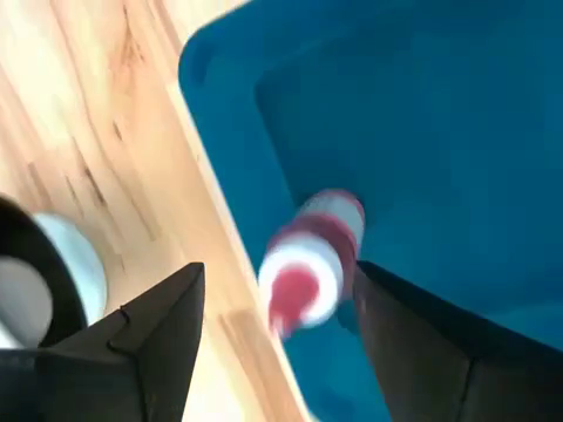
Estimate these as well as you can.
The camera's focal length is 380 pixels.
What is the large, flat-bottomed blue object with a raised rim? A blue tray or bin
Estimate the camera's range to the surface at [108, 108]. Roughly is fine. 237 mm
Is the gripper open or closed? The gripper is open.
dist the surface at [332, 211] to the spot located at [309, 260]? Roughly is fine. 50 mm
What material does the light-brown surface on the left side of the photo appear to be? Wood
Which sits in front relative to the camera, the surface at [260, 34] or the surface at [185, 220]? the surface at [260, 34]
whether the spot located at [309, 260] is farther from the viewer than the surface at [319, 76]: no
